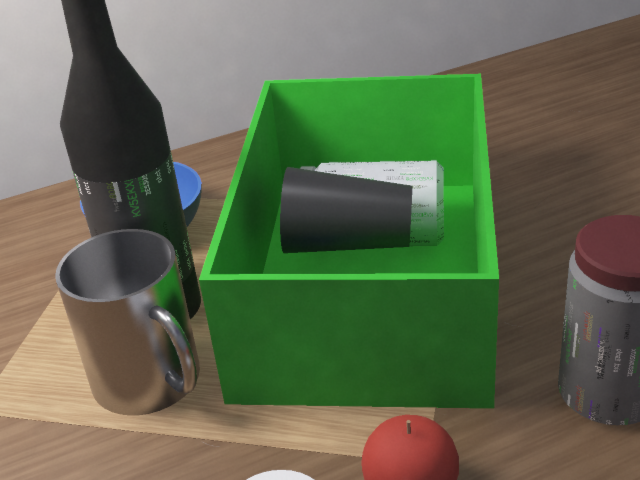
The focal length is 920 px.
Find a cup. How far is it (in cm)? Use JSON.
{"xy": [342, 212], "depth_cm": 72.4}
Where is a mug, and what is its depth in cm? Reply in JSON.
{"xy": [131, 323], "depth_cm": 64.1}
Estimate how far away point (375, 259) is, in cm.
81.8
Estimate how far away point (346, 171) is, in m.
0.799
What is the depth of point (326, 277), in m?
0.613
